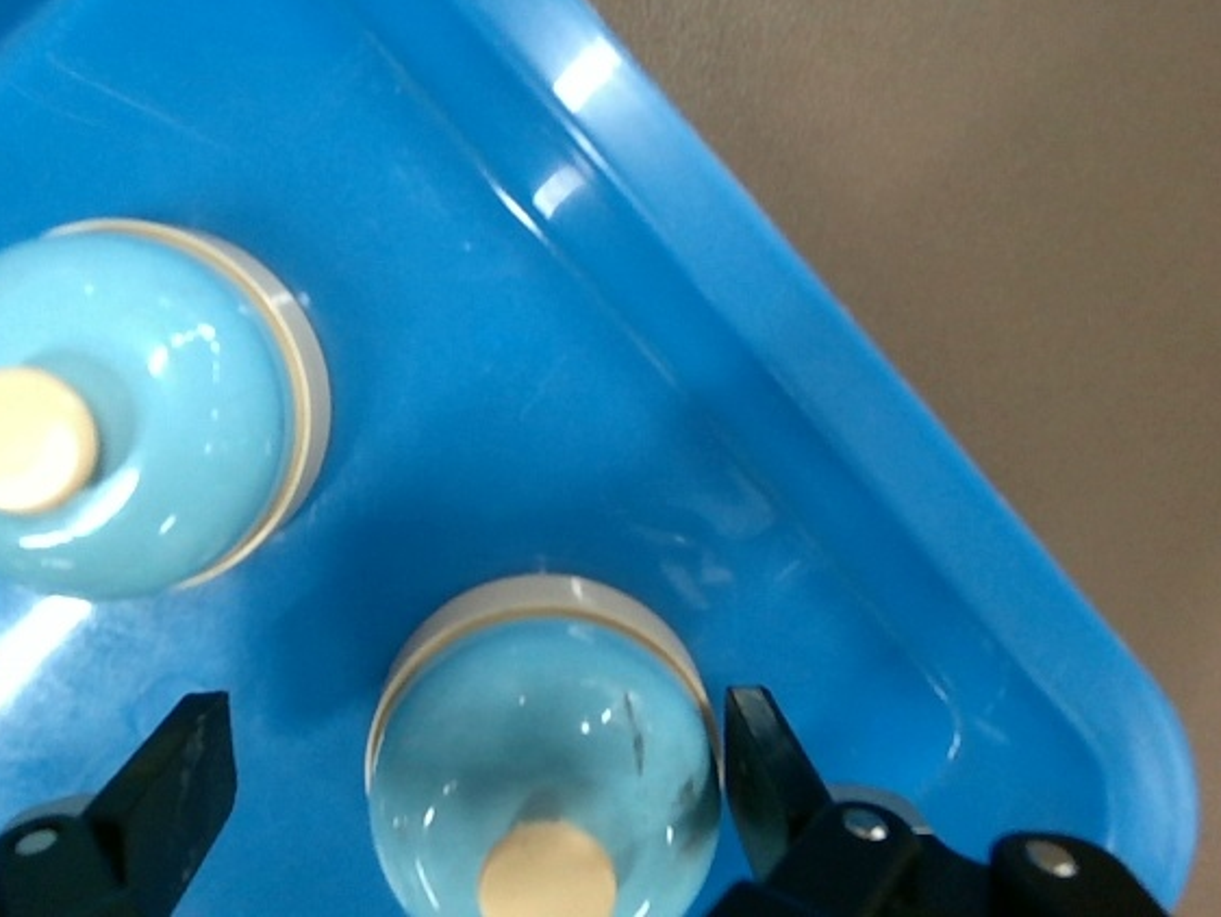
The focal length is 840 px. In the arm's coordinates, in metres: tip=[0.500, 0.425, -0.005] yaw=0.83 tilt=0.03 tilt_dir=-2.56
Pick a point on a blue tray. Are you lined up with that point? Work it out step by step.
Blue tray: pixel (598, 374)
Where the gripper would land: (477, 705)
Error right in the image ≈ 0.024 m
Error up in the image ≈ 0.064 m
Image right, in the arm's axes = (cos(yaw), sin(yaw)) = (cos(0.83), sin(0.83)) = (0.675, 0.738)
Image up, in the arm's axes = (-sin(yaw), cos(yaw)) = (-0.738, 0.675)
Move = error right × image right + error up × image up = 0.024 × (0.675, 0.738) + 0.064 × (-0.738, 0.675) = (-0.031, 0.061) m
New position = tip + move = (0.500, 0.425) + (-0.031, 0.061) = (0.469, 0.486) m
Distance to move = √((-0.031)² + 0.061²) = 0.068 m
Lined up (within 0.02 m)? 0.068 ≥ 0.02, so no
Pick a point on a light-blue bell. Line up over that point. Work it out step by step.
Light-blue bell: pixel (116, 394)
Where the gripper would land: (477, 705)
Error right in the image ≈ -0.047 m
Error up in the image ≈ 0.065 m
Image right, in the arm's axes = (cos(yaw), sin(yaw)) = (cos(0.83), sin(0.83)) = (0.675, 0.738)
Image up, in the arm's axes = (-sin(yaw), cos(yaw)) = (-0.738, 0.675)
Move = error right × image right + error up × image up = -0.047 × (0.675, 0.738) + 0.065 × (-0.738, 0.675) = (-0.080, 0.009) m
New position = tip + move = (0.500, 0.425) + (-0.080, 0.009) = (0.420, 0.434) m
Distance to move = √((-0.080)² + 0.009²) = 0.081 m
Lined up already (within 0.02 m)? 0.081 ≥ 0.02, so no
